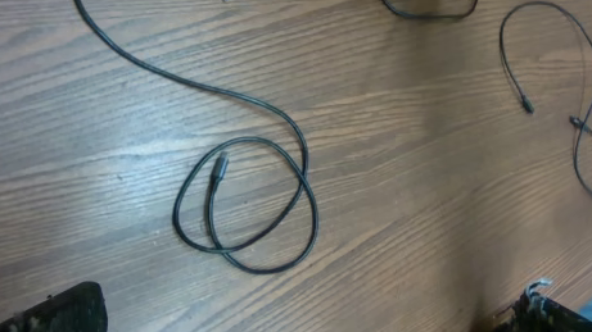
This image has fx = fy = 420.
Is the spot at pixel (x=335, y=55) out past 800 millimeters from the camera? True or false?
false

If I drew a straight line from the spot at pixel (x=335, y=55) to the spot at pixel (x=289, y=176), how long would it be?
160 millimeters

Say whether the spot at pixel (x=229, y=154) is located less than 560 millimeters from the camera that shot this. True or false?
true

